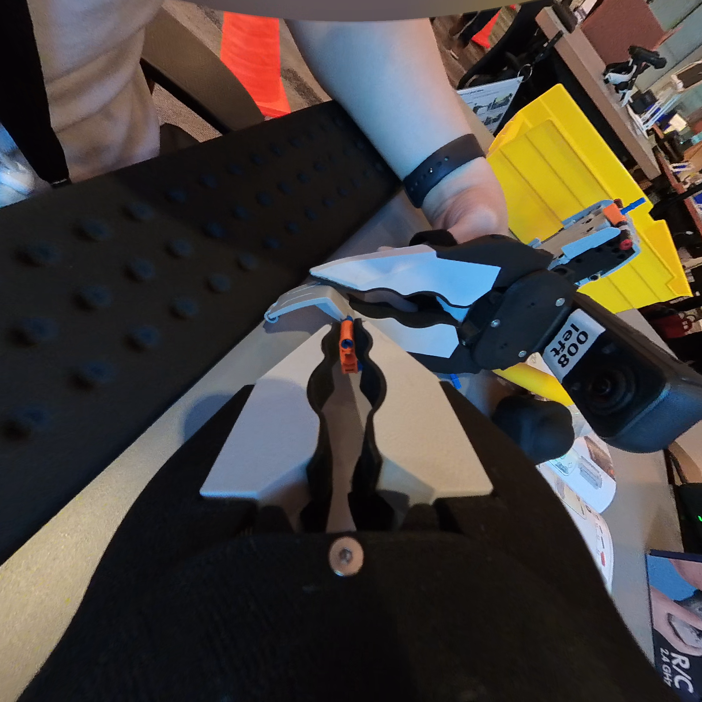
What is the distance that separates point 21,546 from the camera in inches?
3.82

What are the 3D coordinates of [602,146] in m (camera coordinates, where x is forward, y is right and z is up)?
(0.447, 0.381, 0.310)

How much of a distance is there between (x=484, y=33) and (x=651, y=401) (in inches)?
206.29

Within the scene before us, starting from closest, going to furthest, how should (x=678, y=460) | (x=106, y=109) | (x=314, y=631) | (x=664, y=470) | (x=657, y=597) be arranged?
(x=314, y=631) < (x=106, y=109) < (x=657, y=597) < (x=664, y=470) < (x=678, y=460)

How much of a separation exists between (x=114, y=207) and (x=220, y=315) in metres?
0.067

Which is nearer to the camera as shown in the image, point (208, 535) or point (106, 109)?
point (208, 535)

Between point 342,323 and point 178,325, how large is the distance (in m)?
0.073

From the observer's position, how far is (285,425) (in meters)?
0.080

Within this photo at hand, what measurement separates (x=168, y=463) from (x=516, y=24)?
2.137m

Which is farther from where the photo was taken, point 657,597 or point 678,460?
point 678,460

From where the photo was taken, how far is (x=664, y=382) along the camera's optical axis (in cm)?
12.0

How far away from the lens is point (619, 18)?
5.480 feet

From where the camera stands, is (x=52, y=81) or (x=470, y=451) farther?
(x=52, y=81)

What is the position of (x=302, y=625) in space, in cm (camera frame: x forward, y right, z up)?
(4.3, -0.7, -4.0)

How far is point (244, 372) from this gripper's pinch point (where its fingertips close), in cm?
6.2

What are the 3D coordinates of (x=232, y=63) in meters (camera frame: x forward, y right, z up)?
(1.058, -0.425, 1.032)

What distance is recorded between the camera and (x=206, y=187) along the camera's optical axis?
163 mm

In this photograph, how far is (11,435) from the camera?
9.4 centimetres

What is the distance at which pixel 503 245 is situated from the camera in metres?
0.152

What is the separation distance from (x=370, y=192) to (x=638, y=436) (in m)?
0.230

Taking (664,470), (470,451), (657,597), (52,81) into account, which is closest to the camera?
(470,451)

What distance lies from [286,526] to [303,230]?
173 mm

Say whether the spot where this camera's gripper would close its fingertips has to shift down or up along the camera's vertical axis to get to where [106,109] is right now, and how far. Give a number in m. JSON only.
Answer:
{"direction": "up", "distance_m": 0.122}

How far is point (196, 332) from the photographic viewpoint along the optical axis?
0.135m

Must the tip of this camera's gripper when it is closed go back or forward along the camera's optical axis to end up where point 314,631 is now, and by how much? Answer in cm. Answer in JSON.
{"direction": "back", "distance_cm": 11.1}

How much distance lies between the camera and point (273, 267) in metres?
0.168

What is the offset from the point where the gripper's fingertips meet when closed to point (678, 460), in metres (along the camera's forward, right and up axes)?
(0.263, 0.465, -0.167)
